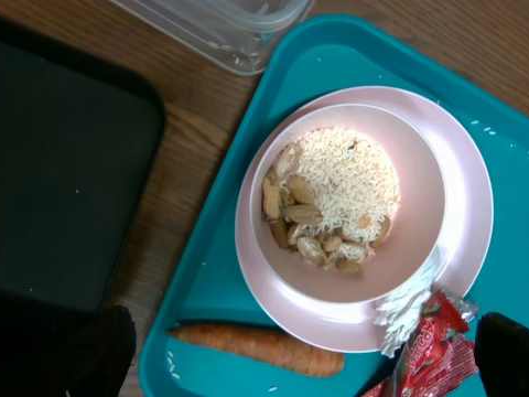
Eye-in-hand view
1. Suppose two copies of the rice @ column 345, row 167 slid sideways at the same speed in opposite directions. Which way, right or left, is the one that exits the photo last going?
left
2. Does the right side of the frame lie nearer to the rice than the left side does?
yes
